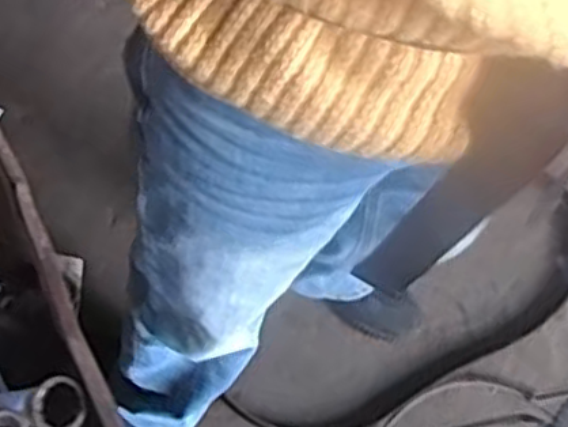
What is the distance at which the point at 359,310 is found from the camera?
1334mm

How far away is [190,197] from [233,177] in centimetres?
5.0

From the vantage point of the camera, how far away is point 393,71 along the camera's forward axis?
1.334 ft

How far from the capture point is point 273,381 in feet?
4.200

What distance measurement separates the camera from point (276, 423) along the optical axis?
1.258 m

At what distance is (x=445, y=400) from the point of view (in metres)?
1.294

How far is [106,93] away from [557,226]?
753 mm

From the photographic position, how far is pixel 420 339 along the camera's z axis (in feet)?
4.384

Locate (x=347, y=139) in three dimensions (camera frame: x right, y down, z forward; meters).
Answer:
(0.030, -0.038, 0.435)

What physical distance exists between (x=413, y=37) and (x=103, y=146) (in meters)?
1.061

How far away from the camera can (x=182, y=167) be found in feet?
1.785

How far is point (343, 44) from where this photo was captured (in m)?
0.405

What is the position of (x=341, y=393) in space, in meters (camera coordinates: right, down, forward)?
(0.077, 0.254, 1.292)

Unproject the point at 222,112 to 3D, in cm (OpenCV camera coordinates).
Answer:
(-3.5, -5.7, 48.2)

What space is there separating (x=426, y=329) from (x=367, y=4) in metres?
1.037

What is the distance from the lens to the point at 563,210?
1.468m
